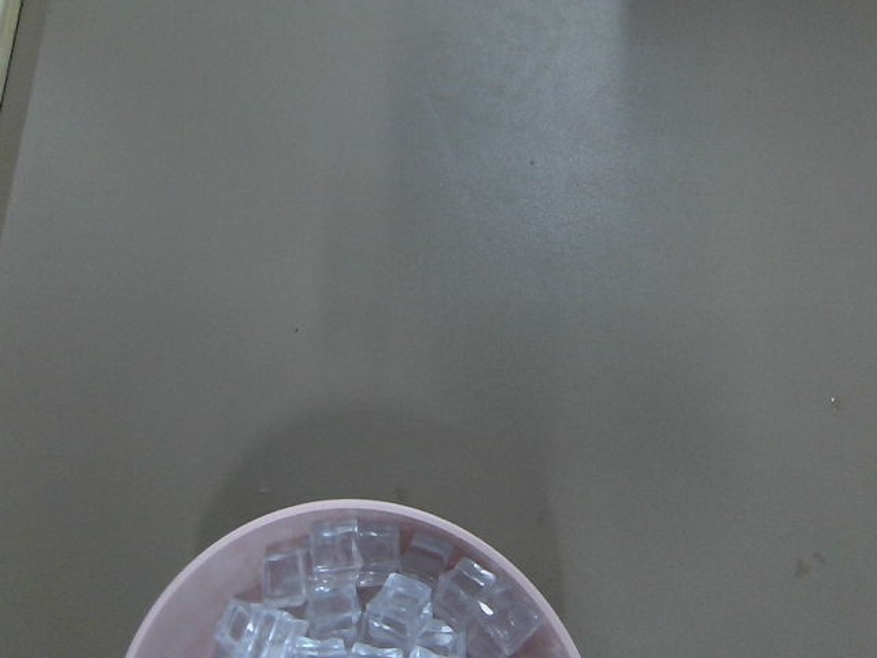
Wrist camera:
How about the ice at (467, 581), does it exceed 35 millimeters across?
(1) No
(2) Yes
1

